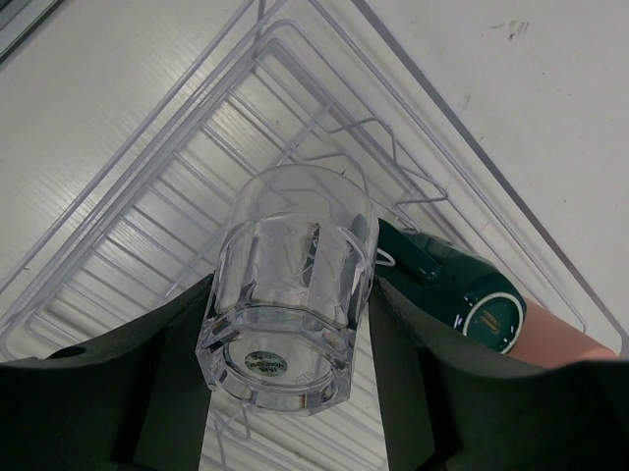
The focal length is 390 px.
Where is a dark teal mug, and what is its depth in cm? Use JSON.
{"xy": [448, 282], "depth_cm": 24.5}
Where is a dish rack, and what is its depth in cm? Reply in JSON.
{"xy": [296, 82], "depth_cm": 30.7}
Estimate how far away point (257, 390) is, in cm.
11.5
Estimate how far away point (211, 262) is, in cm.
31.8
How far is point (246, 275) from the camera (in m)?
0.113
